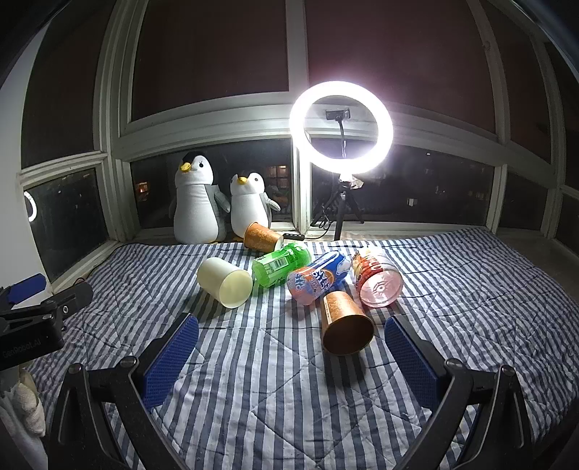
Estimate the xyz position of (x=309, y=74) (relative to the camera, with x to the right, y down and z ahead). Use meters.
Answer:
(0.060, -0.555, 0.538)

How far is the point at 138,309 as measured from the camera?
380 mm

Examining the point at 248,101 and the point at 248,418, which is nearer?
the point at 248,418

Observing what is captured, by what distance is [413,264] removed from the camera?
1.682 ft

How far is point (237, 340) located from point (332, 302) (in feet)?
0.525

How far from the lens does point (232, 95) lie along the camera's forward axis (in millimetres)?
569

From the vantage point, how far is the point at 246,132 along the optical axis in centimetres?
61.0

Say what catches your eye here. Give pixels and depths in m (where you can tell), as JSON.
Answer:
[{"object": "small penguin toy", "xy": [251, 204], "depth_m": 0.643}, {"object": "green bottle", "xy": [283, 264], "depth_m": 0.455}, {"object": "red-labelled clear jar", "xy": [378, 278]}, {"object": "glowing ring light", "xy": [341, 128]}, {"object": "striped quilt", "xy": [274, 416], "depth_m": 0.212}, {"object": "large penguin toy", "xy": [195, 202], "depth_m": 0.617}]

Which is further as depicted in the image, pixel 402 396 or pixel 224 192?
pixel 224 192

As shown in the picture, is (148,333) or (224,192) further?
(224,192)

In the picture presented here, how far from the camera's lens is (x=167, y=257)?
0.584 metres

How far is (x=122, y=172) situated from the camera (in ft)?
2.172

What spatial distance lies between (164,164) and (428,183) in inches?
39.31

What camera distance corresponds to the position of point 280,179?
28.69 inches

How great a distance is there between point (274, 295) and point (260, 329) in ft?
0.315

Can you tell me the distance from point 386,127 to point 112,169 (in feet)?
3.115

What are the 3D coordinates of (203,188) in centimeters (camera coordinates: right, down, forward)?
(-26.0, -18.6, 61.8)

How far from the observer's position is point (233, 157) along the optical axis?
69.4cm
